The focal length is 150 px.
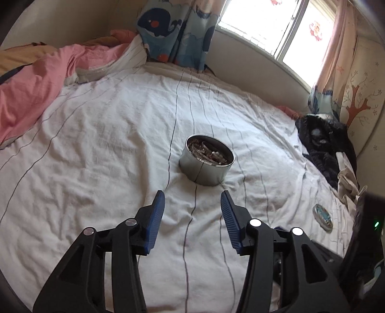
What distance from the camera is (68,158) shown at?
0.171 metres

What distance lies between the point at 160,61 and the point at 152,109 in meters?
0.625

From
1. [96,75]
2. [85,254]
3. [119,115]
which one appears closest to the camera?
[85,254]

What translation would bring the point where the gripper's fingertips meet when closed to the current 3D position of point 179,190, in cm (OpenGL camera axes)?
(-1.8, -1.6, -9.0)

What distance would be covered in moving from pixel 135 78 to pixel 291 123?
3.392 ft

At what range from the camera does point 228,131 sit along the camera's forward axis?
1.472 ft

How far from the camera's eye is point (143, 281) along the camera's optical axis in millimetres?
100

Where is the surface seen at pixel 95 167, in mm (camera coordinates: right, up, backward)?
(-139, -15, -183)

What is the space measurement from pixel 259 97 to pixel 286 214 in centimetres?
108.2

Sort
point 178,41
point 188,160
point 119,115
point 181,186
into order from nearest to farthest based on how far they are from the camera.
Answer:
point 181,186 < point 188,160 < point 119,115 < point 178,41

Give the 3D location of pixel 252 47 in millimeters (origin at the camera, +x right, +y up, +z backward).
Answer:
(470, 841, -837)

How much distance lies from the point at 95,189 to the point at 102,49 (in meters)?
0.572

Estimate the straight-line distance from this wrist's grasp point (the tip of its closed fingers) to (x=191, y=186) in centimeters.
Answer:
10.7

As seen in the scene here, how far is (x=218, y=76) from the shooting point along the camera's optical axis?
0.991 meters

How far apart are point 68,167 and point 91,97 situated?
0.842 ft

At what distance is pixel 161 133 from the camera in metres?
0.309

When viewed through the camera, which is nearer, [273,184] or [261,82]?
[273,184]

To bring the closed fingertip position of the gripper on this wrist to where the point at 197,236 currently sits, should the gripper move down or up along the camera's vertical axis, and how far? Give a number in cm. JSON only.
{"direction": "down", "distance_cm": 6.9}

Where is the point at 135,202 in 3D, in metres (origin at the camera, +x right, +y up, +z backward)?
(-0.070, -0.057, -0.173)

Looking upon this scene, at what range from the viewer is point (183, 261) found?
0.140m

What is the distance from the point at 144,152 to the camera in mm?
226

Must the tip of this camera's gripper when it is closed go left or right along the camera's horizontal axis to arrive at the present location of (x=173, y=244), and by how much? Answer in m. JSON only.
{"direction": "left", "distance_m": 0.022}

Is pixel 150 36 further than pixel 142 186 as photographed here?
Yes

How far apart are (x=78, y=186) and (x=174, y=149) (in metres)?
0.198

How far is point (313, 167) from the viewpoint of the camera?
0.511 metres

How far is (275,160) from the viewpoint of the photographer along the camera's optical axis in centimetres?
40.8
